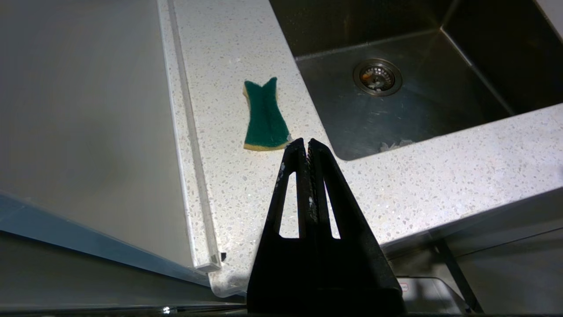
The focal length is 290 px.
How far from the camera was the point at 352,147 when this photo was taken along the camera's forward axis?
23.39 inches

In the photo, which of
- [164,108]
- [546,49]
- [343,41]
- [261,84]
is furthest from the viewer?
[343,41]

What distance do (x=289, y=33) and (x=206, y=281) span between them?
54.9 centimetres

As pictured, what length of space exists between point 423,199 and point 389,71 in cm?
47.3

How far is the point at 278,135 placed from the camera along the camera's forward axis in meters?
0.350

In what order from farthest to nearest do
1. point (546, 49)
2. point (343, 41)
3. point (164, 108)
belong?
point (343, 41)
point (546, 49)
point (164, 108)

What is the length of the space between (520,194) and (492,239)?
25.04 inches

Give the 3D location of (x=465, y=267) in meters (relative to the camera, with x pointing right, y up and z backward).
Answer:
(0.628, -0.356, -0.962)

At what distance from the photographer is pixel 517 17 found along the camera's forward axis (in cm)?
56.8

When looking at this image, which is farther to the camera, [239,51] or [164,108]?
[239,51]

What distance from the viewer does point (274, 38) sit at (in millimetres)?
431

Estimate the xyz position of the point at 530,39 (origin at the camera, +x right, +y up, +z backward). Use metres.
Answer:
(0.491, 0.244, -0.555)

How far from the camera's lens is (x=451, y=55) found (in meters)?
0.709

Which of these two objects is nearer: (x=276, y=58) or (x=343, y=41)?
(x=276, y=58)

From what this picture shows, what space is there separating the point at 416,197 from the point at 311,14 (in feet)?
1.557

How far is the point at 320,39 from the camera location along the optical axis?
2.209 ft

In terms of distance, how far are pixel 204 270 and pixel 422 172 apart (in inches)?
10.28

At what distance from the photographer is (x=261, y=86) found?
0.388m

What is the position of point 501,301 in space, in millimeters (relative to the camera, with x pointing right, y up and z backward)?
(655, -412, -836)

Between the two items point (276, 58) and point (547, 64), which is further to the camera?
point (547, 64)

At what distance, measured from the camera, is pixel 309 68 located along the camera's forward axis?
69.7cm

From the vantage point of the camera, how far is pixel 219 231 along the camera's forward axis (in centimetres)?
29.8

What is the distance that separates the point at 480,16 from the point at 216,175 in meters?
0.706
